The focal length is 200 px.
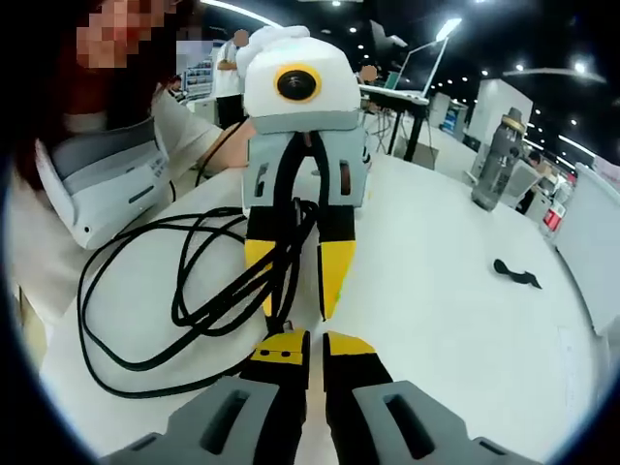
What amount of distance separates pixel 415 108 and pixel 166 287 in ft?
2.497

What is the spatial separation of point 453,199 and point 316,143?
1.134ft

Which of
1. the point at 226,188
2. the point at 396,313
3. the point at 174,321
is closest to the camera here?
the point at 174,321

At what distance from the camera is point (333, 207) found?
0.124 m

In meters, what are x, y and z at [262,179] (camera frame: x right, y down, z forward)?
(-0.040, -0.036, 0.134)

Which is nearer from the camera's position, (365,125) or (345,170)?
(345,170)

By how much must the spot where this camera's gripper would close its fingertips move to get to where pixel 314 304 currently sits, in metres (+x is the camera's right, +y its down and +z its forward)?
(-0.016, -0.003, 0.014)

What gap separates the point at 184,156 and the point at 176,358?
31.7cm

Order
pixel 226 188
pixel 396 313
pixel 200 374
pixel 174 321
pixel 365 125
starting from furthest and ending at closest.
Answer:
pixel 365 125, pixel 226 188, pixel 396 313, pixel 174 321, pixel 200 374

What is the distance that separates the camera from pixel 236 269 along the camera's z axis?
0.511 ft

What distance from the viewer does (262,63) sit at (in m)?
0.085

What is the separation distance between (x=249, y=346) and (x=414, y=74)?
83.0cm

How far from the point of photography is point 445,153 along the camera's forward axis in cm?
151.3

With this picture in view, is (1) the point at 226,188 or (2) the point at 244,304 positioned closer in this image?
(2) the point at 244,304

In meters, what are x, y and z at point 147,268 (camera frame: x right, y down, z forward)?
(-0.156, 0.033, 0.134)

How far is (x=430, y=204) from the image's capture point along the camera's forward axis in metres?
0.304

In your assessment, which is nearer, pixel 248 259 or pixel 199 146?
pixel 248 259

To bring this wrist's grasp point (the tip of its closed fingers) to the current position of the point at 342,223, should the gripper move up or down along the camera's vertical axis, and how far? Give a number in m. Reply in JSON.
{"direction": "up", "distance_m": 0.061}

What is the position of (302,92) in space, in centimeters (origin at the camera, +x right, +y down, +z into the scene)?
(-1.0, -8.2, 10.0)

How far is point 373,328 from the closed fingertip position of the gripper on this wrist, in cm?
2.9

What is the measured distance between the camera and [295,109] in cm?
11.5

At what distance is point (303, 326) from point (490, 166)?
46.9 centimetres

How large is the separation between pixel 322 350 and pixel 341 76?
16.6cm

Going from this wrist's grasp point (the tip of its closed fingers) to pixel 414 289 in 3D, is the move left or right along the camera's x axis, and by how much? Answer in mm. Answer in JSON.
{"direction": "right", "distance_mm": 71}

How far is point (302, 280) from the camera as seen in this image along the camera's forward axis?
158 millimetres

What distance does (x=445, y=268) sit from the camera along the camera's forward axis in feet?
0.618

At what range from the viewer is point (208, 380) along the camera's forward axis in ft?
0.266
